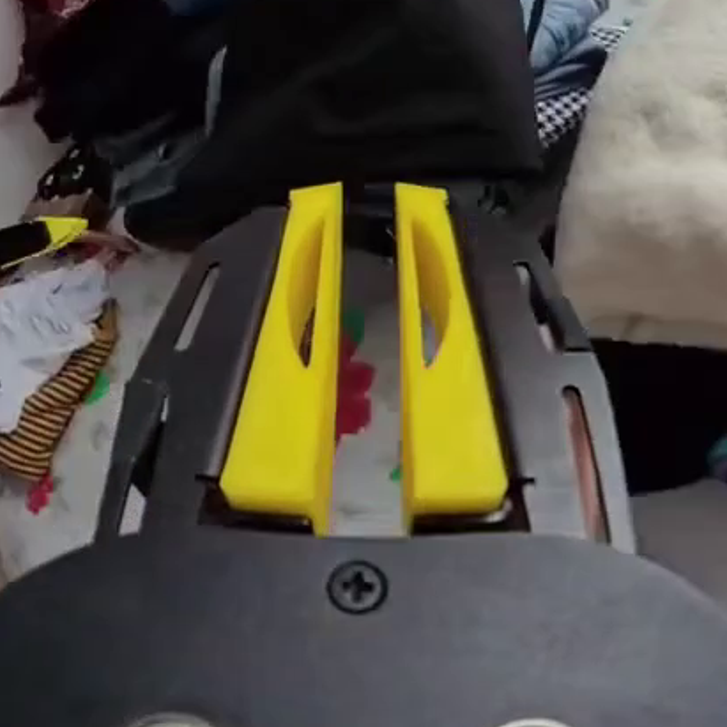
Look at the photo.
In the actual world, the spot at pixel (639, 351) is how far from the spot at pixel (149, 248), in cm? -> Somewhere around 92.8 centimetres.
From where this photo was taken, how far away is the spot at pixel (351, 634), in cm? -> Its depth is about 5.2 centimetres.
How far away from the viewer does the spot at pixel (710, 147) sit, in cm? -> I'd say 20.3 centimetres.
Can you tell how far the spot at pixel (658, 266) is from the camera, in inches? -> Maybe 9.6 inches.
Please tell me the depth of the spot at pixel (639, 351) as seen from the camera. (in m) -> Estimated at 0.326 metres.
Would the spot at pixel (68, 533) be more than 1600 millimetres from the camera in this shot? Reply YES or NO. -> NO
